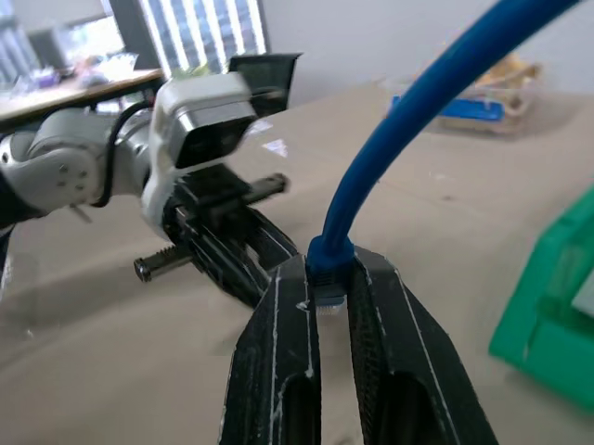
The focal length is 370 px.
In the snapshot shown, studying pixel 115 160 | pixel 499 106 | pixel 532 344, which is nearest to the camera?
pixel 532 344

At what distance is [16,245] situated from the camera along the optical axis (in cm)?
42.5

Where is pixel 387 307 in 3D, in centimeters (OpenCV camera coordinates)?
(1.8, 1.6, 6.9)

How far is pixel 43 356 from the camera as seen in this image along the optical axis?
26.6cm

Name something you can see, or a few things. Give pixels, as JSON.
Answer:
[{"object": "blue cable", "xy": [398, 138]}]

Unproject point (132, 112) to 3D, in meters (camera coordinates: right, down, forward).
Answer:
(-0.117, -0.080, 0.265)

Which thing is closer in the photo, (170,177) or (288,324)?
(288,324)

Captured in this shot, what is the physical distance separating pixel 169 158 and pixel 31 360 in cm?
19.1

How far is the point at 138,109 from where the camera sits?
0.880 ft

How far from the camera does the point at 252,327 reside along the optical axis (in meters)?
0.07

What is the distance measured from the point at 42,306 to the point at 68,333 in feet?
0.20

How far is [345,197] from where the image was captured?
0.07 m

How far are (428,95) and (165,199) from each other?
0.19 metres

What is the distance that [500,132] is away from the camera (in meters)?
0.46

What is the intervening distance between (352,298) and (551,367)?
0.474 ft

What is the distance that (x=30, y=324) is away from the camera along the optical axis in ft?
0.99

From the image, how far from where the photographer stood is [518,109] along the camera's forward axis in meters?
0.45

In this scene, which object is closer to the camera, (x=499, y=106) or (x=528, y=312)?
(x=528, y=312)
